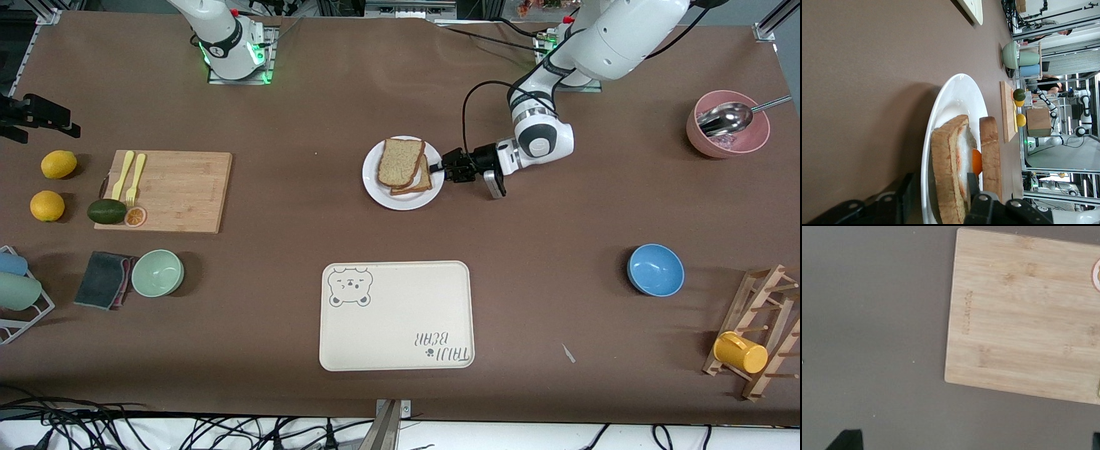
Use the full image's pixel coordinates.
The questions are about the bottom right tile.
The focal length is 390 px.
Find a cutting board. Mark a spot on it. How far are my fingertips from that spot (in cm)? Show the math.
Where the fingertips would meet: at (981, 441), depth ~ 16.4 cm
Cutting board: at (1025, 313), depth ~ 56.4 cm
Ahead = object depth - fingertip depth = 56.4 - 16.4 = 40.0 cm
Right of the fingertips ~ 3.7 cm
Down from the fingertips ~ -4.0 cm
Distance = sqrt(ahead**2 + right**2 + down**2) = sqrt(40.0**2 + 3.7**2 + (-4.0)**2) = 40.4 cm
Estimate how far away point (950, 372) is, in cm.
60.0
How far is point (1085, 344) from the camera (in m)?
0.569
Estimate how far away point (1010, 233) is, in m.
0.541
